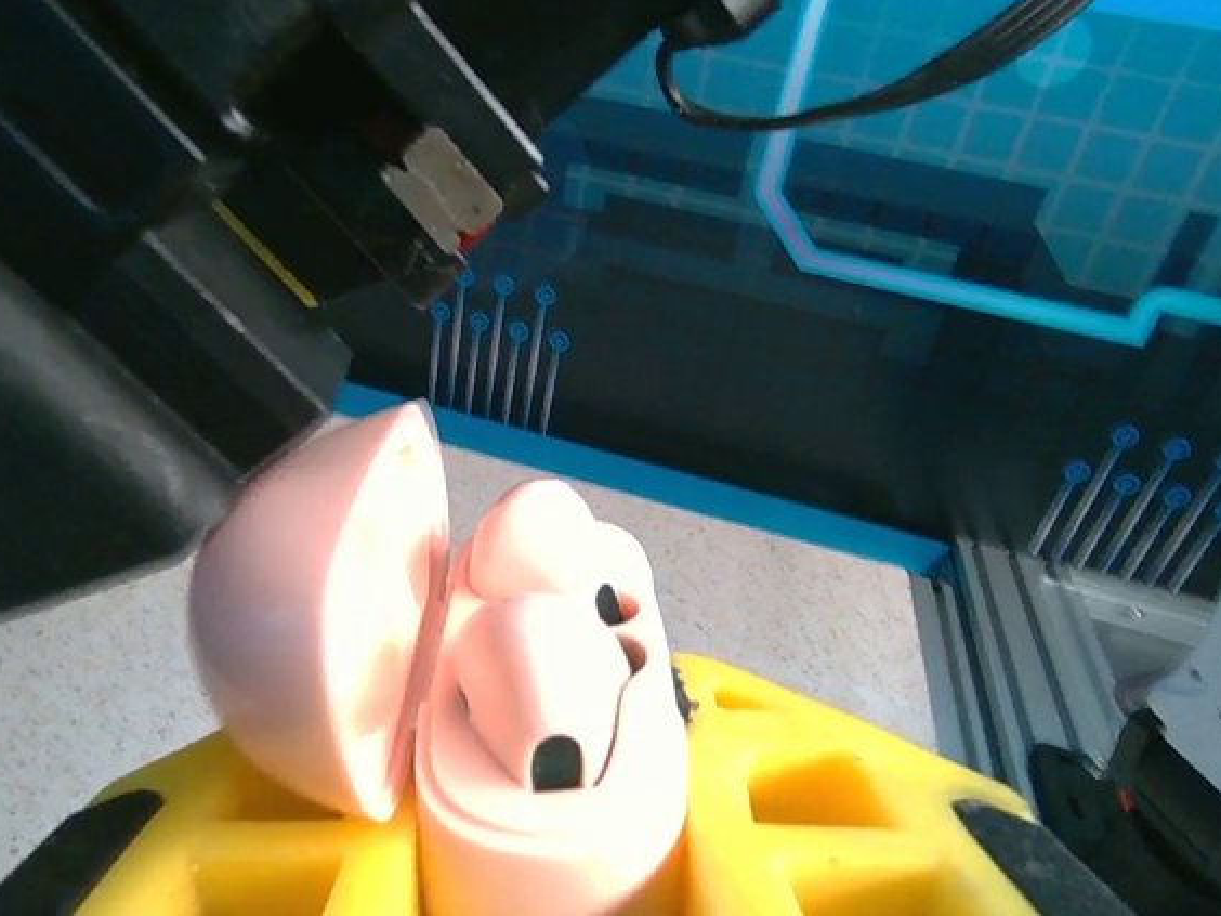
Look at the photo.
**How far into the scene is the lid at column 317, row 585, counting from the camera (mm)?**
57 millimetres.

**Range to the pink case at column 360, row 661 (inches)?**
2.3 inches.

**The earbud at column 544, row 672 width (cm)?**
1.2 centimetres.

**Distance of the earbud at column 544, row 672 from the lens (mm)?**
59 millimetres.

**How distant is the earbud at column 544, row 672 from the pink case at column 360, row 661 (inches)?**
0.5 inches.

